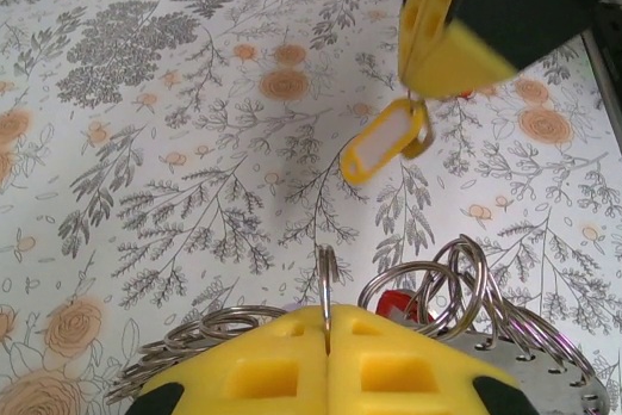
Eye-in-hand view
The yellow-tagged key lies to the gripper's right.
The distance from the camera to the yellow-tagged key comes out to twenty centimetres.
